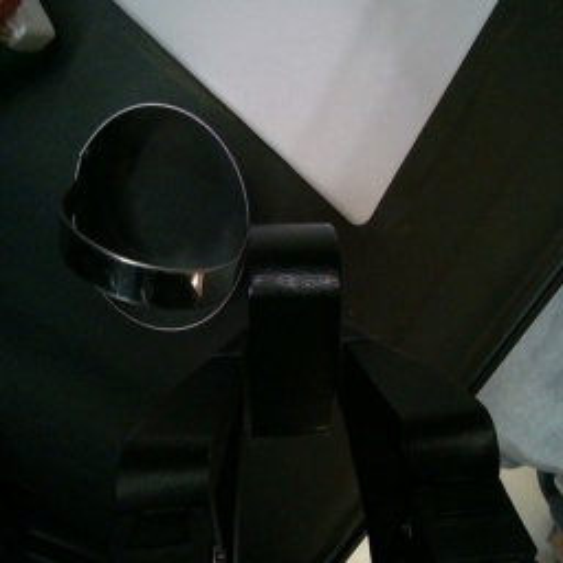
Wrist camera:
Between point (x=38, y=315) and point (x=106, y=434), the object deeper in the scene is point (x=106, y=434).
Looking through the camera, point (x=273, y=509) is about 24 centimetres away.
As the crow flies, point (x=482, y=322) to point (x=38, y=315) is 25 centimetres.
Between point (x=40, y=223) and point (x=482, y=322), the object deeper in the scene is point (x=482, y=322).
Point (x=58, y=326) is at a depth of 19 centimetres.
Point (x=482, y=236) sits 18 centimetres from the camera.
